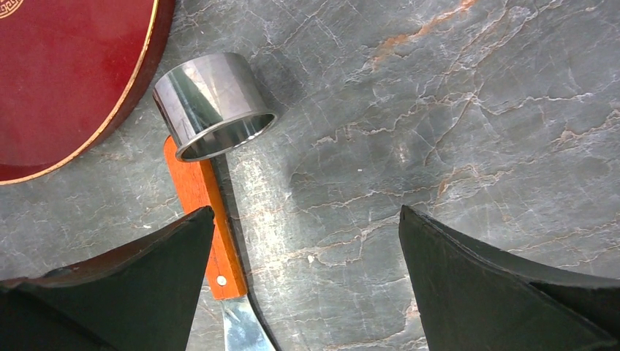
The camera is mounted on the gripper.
1. Is the handle leftward or rightward of the gripper?
left
2. Range to the handle in centimeters?
19.6
3. I need the distance from the fingertips to the red plate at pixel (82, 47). Report lengths in centimeters.
19.7
